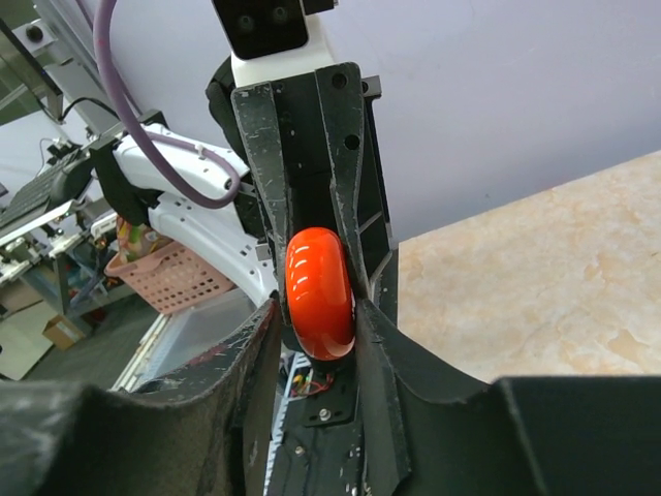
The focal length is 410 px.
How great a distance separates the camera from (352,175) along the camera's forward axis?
0.592 feet

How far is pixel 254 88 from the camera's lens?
0.650 ft

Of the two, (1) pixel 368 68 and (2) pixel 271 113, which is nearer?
(2) pixel 271 113

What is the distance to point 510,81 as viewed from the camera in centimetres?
62.2

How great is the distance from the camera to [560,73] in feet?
1.99

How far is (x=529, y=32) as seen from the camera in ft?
1.91

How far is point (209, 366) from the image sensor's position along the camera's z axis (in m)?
0.08

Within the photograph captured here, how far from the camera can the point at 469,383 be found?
0.07 m

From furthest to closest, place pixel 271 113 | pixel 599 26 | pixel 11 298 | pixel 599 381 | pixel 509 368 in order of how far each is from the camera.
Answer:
pixel 11 298
pixel 599 26
pixel 509 368
pixel 271 113
pixel 599 381

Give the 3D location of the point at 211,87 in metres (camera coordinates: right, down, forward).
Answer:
(-0.083, -0.114, 0.279)

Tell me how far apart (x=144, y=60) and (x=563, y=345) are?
0.74 meters

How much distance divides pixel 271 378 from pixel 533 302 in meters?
0.47

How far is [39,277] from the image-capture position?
290.4 centimetres

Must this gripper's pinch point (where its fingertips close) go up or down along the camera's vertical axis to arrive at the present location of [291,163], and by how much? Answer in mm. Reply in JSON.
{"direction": "up", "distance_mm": 67}

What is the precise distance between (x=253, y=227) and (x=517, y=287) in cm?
35.0

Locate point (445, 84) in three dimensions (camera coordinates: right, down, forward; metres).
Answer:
(0.183, -0.265, 0.639)

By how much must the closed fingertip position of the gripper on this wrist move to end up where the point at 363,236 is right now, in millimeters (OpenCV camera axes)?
(21, -28, 62)

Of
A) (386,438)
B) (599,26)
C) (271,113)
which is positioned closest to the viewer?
(386,438)

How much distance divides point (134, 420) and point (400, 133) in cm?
70.6

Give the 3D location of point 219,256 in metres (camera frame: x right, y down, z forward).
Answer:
(-0.135, 0.007, 0.495)

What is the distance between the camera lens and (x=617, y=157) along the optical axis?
0.65 meters

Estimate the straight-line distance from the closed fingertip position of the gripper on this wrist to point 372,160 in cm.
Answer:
9.1

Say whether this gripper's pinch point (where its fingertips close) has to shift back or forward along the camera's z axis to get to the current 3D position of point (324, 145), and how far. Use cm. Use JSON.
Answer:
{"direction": "forward", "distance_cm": 6.2}

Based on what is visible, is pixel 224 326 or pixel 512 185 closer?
pixel 512 185

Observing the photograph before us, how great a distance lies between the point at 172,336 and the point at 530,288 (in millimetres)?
733

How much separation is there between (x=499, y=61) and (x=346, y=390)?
53.0cm

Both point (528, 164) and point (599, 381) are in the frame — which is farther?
point (528, 164)
